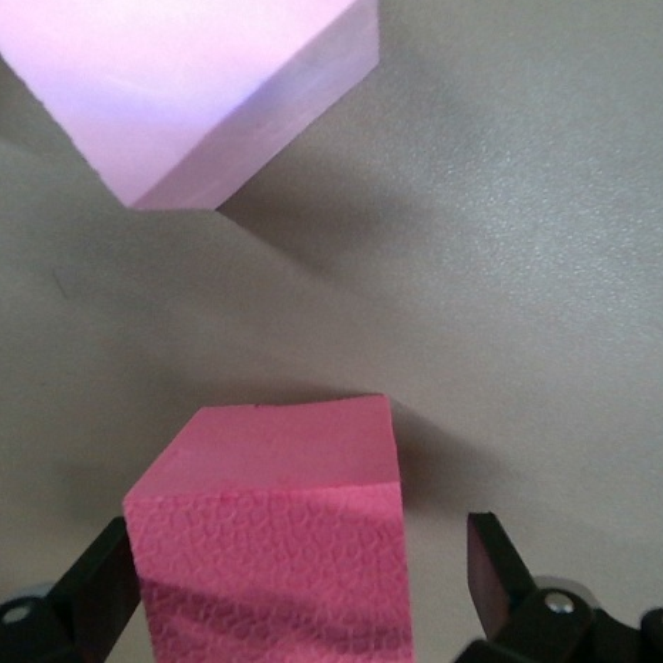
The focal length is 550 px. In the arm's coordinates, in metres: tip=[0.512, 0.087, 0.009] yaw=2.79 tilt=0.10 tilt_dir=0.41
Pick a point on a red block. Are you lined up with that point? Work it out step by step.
Red block: at (269, 535)
Where the gripper would land: (307, 524)
Gap right in the picture ≈ -0.002 m
Gap up in the picture ≈ 0.025 m
Picture right, in the arm's axes = (cos(yaw), sin(yaw)) = (cos(2.79), sin(2.79)) = (-0.939, 0.344)
Picture up, in the arm's axes = (-sin(yaw), cos(yaw)) = (-0.344, -0.939)
Move = gap right * picture right + gap up * picture up = -0.002 * (-0.939, 0.344) + 0.025 * (-0.344, -0.939) = (-0.007, -0.024) m
Target = tip + move = (0.512, 0.087) + (-0.007, -0.024) = (0.505, 0.063) m
Distance to move = sqrt((-0.007)^2 + (-0.024)^2) = 0.025 m
Lined up (within 0.02 m)? 0.025 >= 0.02, so no
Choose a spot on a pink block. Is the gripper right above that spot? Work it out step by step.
Pink block: at (170, 80)
Where the gripper would land: (307, 524)
Gap right in the picture ≈ -0.016 m
Gap up in the picture ≈ 0.114 m
Picture right, in the arm's axes = (cos(yaw), sin(yaw)) = (cos(2.79), sin(2.79)) = (-0.939, 0.344)
Picture up, in the arm's axes = (-sin(yaw), cos(yaw)) = (-0.344, -0.939)
Move = gap right * picture right + gap up * picture up = -0.016 * (-0.939, 0.344) + 0.114 * (-0.344, -0.939) = (-0.024, -0.113) m
Target = tip + move = (0.512, 0.087) + (-0.024, -0.113) = (0.488, -0.026) m
Distance to move = sqrt((-0.024)^2 + (-0.113)^2) = 0.116 m
Lined up (within 0.02 m)? 0.116 >= 0.02, so no
